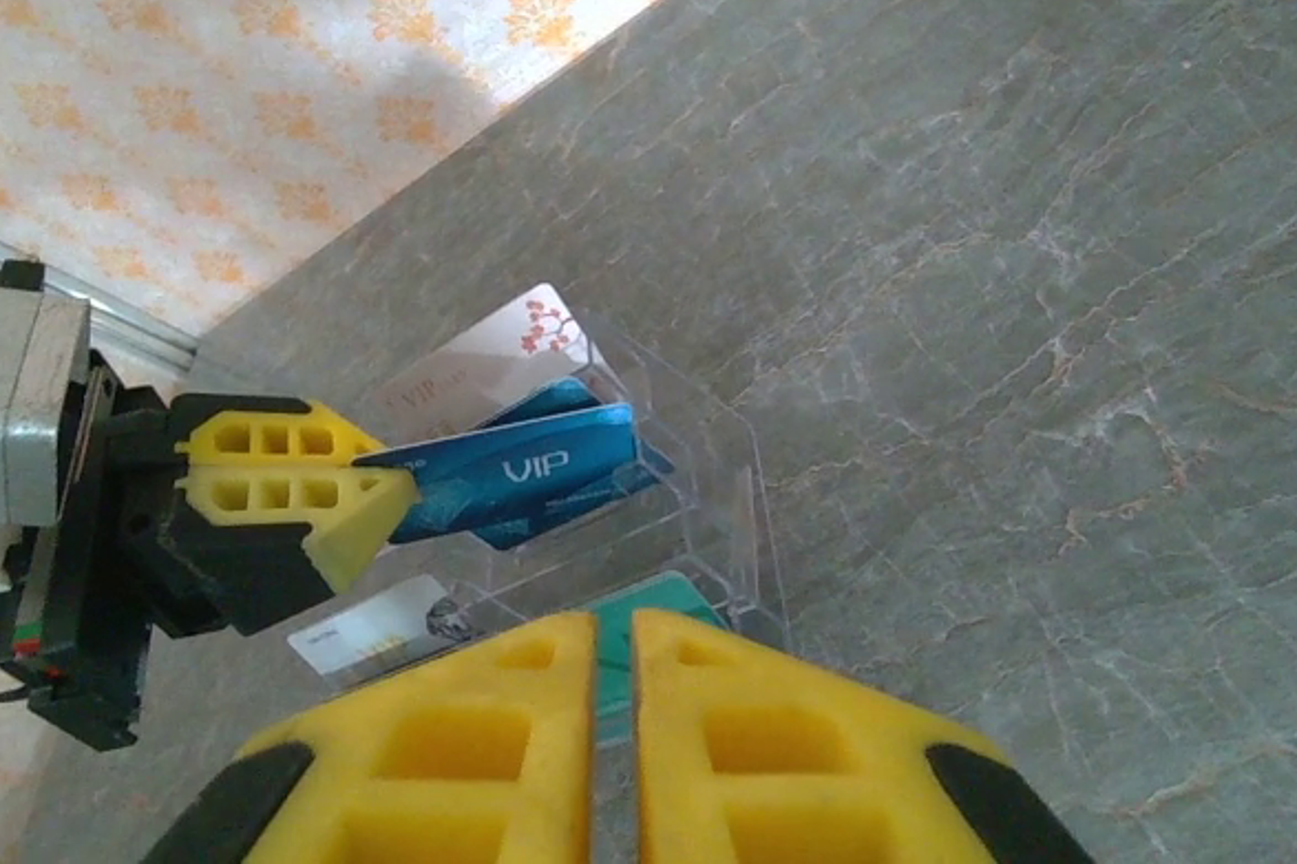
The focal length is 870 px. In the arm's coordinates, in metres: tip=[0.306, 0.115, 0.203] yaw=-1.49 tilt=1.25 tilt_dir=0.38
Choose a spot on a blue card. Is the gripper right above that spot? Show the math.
Blue card: pixel (496, 476)
Spot straight below the gripper: (1147, 853)
Offset right in the image ≈ -0.128 m
Offset up in the image ≈ 0.105 m
Image right, in the arm's axes = (cos(yaw), sin(yaw)) = (cos(-1.49), sin(-1.49)) = (0.081, -0.997)
Image up, in the arm's axes = (-sin(yaw), cos(yaw)) = (0.997, 0.081)
Move = offset right · image right + offset up · image up = -0.128 · (0.081, -0.997) + 0.105 · (0.997, 0.081) = (0.094, 0.136) m
New position = tip + move = (0.306, 0.115) + (0.094, 0.136) = (0.400, 0.251) m
Distance to move = √(0.094² + 0.136²) = 0.165 m
Lined up (within 0.02 m)? 0.165 ≥ 0.02, so no
